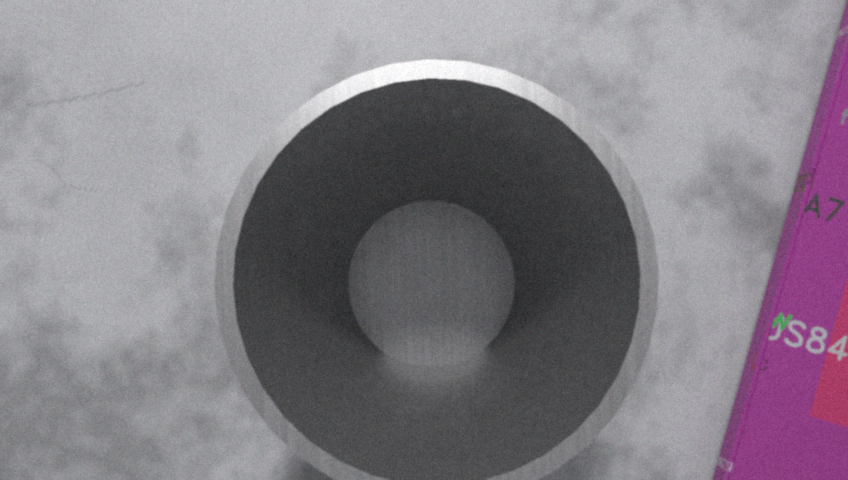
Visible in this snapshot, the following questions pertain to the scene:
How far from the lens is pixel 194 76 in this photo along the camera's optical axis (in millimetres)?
263

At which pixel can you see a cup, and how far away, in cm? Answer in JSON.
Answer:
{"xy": [436, 277], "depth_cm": 25.6}

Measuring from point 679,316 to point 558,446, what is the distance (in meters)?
0.117

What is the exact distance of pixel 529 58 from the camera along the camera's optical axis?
263 millimetres

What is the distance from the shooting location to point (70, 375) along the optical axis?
259mm

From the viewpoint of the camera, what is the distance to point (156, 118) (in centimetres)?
26.2

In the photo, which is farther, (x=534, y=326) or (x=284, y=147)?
(x=534, y=326)

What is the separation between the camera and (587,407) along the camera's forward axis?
0.158 metres

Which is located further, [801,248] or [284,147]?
[801,248]

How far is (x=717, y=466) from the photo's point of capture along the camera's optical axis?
0.253 metres

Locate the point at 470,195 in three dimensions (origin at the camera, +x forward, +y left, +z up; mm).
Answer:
(240, -12, 11)

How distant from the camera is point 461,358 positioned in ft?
0.836

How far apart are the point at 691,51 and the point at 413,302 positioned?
10.3 centimetres

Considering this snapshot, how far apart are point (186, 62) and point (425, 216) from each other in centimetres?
7.9

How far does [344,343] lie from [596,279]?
0.234ft

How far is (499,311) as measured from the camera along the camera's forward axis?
255mm

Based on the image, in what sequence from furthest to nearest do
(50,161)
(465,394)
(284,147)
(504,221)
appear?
1. (50,161)
2. (504,221)
3. (465,394)
4. (284,147)

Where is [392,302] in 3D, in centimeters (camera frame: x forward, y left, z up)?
(25.6, 0.8, -1.7)
